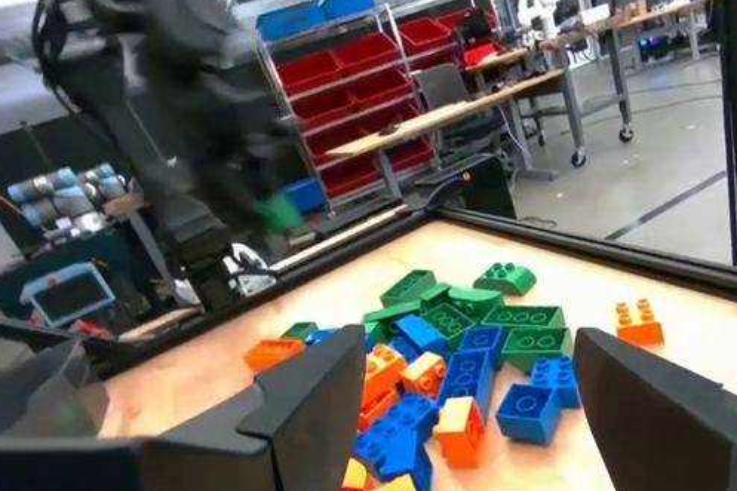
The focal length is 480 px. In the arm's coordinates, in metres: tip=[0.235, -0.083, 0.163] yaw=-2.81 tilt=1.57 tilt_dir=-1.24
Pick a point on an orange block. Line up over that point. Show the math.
Orange block: at (423, 374)
Going straight down, the gripper lands: below the picture
Error right in the picture ≈ -0.072 m
Error up in the picture ≈ 0.218 m
Picture right, in the arm's axes = (cos(yaw), sin(yaw)) = (cos(-2.81), sin(-2.81)) = (-0.946, -0.326)
Picture up, in the arm's axes = (-sin(yaw), cos(yaw)) = (0.326, -0.946)
Move = error right × picture right + error up × picture up = -0.072 × (-0.946, -0.326) + 0.218 × (0.326, -0.946) = (0.139, -0.183) m
Target = tip + move = (0.235, -0.083) + (0.139, -0.183) = (0.374, -0.266) m
Distance to move = √(0.139² + (-0.183)²) = 0.230 m
Lined up before the move (within 0.02 m)? 0.230 ≥ 0.02, so no
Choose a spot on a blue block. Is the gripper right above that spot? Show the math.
Blue block: at (528, 411)
Going straight down, the gripper lands: below the picture
Error right in the picture ≈ -0.004 m
Error up in the picture ≈ 0.160 m
Picture right, in the arm's axes = (cos(yaw), sin(yaw)) = (cos(-2.81), sin(-2.81)) = (-0.946, -0.326)
Picture up, in the arm's axes = (-sin(yaw), cos(yaw)) = (0.326, -0.946)
Move = error right × picture right + error up × picture up = -0.004 × (-0.946, -0.326) + 0.160 × (0.326, -0.946) = (0.056, -0.150) m
Target = tip + move = (0.235, -0.083) + (0.056, -0.150) = (0.291, -0.233) m
Distance to move = √(0.056² + (-0.150)²) = 0.160 m
Lined up (within 0.02 m)? 0.160 ≥ 0.02, so no
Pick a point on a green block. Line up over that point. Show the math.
Green block: at (509, 278)
Going straight down, the gripper lands: below the picture
Error right in the picture ≈ 0.015 m
Error up in the picture ≈ 0.366 m
Picture right, in the arm's axes = (cos(yaw), sin(yaw)) = (cos(-2.81), sin(-2.81)) = (-0.946, -0.326)
Picture up, in the arm's axes = (-sin(yaw), cos(yaw)) = (0.326, -0.946)
Move = error right × picture right + error up × picture up = 0.015 × (-0.946, -0.326) + 0.366 × (0.326, -0.946) = (0.105, -0.351) m
Target = tip + move = (0.235, -0.083) + (0.105, -0.351) = (0.340, -0.434) m
Distance to move = √(0.105² + (-0.351)²) = 0.366 m
Lined up before the move (within 0.02 m)? 0.366 ≥ 0.02, so no
